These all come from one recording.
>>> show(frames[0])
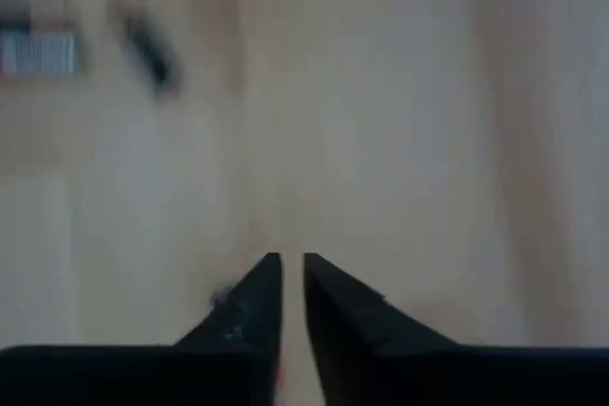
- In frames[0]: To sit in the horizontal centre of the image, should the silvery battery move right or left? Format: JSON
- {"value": "right"}
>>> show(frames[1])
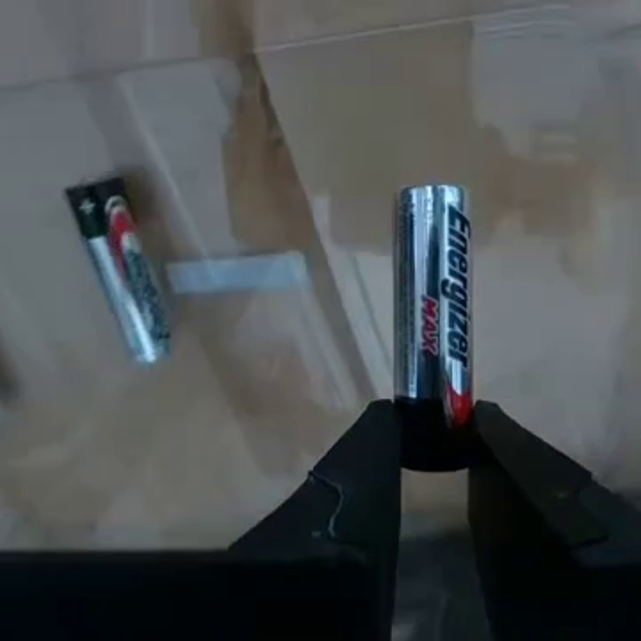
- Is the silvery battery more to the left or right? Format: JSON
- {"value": "right"}
